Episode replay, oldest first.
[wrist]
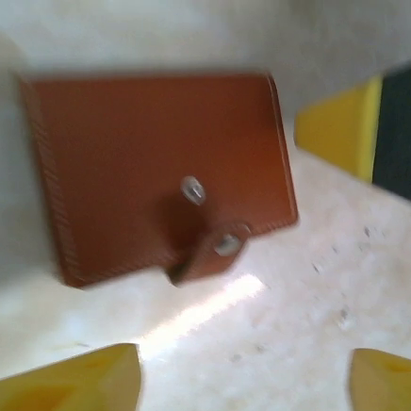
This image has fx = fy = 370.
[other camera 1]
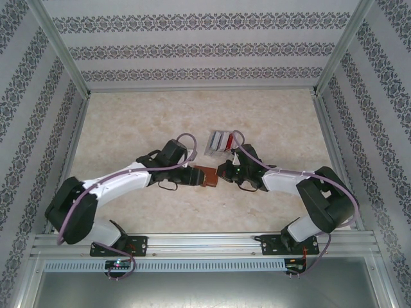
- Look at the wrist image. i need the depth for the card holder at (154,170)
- 14.0 centimetres.
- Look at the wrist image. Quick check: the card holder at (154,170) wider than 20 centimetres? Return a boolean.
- False
